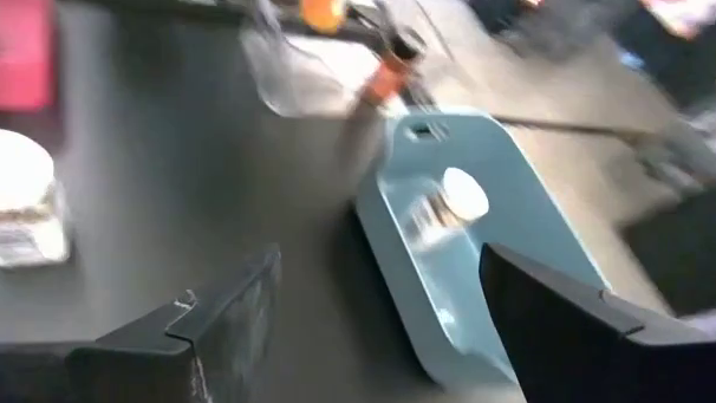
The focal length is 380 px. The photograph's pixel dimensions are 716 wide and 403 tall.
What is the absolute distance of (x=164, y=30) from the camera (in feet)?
1.519

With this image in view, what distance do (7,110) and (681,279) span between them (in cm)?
291.6

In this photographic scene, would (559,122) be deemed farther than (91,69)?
Yes

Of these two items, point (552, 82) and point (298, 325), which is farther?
point (552, 82)

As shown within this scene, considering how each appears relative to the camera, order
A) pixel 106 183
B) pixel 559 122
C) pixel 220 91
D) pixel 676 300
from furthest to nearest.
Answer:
pixel 559 122 > pixel 676 300 > pixel 220 91 > pixel 106 183

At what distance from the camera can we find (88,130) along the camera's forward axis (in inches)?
14.05

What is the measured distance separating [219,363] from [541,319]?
0.064 metres

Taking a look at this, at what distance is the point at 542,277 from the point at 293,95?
0.457 meters

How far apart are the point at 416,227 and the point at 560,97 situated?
129.74 inches

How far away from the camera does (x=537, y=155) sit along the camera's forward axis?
249.8cm

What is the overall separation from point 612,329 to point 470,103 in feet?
8.442

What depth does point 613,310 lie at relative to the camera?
0.068 m

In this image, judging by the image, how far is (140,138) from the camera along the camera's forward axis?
37.6cm

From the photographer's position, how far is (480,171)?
48.4cm

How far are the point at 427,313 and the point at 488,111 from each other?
2400 mm

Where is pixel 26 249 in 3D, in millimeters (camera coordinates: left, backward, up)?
(228, -260, -33)

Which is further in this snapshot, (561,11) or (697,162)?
(561,11)

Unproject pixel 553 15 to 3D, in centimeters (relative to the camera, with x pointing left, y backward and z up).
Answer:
(-156.2, -303.9, 148.2)

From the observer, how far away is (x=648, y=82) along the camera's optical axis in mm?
4107

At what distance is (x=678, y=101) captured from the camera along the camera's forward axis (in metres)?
3.928

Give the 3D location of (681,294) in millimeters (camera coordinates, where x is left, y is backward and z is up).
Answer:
(-1864, -2217, -538)

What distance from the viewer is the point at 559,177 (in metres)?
2.485

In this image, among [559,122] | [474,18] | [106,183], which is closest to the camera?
[106,183]
